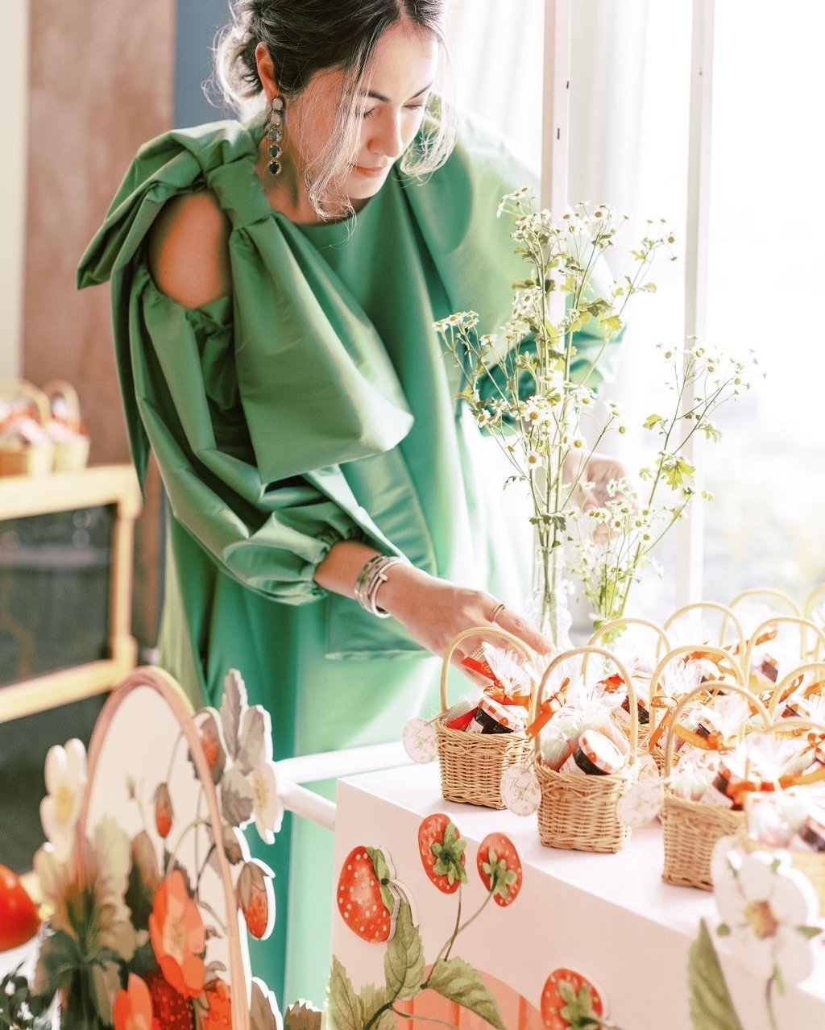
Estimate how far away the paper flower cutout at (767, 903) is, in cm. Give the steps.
Endpoints: (766, 850), (766, 981)
True size ≈ 7.2 cm
Size in pixels = 981 − 850 = 131 px
Focal length ≈ 1190 px
Distance = focal length × true size ÷ size in pixels = 1190 × 7.2 ÷ 131 = 65.4 cm
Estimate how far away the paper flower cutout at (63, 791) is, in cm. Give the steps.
Endpoints: (74, 738), (60, 859)
True size ≈ 12.2 cm
Size in pixels = √((74 − 60)² + (859 − 738)²) = 122 px
Distance = focal length × true size ÷ size in pixels = 1190 × 12.2 ÷ 122 = 119.0 cm
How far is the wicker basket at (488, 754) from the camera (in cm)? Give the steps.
Endpoints: (484, 627), (481, 806)
True size ≈ 14.3 cm
Size in pixels = √((484 − 481)² + (806 − 627)²) = 179 px
Distance = focal length × true size ÷ size in pixels = 1190 × 14.3 ÷ 179 = 95.1 cm
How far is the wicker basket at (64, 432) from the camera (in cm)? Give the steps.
Endpoints: (58, 381), (73, 471)
True size ≈ 23.2 cm
Size in pixels = √((73 − 58)² + (471 − 381)²) = 91 px
Distance = focal length × true size ÷ size in pixels = 1190 × 23.2 ÷ 91 = 303.4 cm
